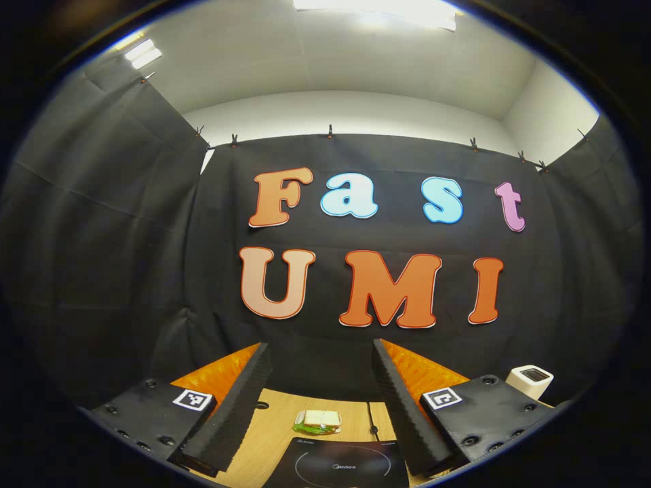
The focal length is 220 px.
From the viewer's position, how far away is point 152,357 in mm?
462

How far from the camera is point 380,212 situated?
69.6cm

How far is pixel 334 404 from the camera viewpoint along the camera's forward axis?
539 millimetres

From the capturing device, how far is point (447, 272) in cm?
60.1

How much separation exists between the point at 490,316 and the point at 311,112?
205.9 cm

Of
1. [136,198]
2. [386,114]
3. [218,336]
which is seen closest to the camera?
[136,198]

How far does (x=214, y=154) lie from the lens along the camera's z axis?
0.920m

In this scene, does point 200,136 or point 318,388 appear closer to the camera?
point 318,388

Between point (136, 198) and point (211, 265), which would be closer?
point (136, 198)

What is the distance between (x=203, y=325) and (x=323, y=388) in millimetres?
525

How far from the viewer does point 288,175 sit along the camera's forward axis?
0.801 meters

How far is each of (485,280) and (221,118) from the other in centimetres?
252.2

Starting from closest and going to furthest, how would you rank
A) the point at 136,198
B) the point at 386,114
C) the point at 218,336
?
the point at 136,198, the point at 218,336, the point at 386,114

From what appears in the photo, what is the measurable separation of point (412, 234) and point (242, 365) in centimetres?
65.7

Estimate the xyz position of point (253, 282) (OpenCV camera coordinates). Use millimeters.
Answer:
(-245, 150, 697)

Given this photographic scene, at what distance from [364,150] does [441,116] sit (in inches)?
61.45

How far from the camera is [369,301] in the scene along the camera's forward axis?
0.620 m

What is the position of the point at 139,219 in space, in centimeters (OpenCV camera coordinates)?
(-62.2, -9.4, 51.3)

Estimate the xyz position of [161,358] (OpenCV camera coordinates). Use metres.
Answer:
(-0.593, 0.478, 0.500)

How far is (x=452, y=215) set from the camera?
0.652 meters

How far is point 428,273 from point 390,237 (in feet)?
0.581

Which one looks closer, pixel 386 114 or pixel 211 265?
pixel 211 265

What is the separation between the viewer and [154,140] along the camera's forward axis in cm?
53.9
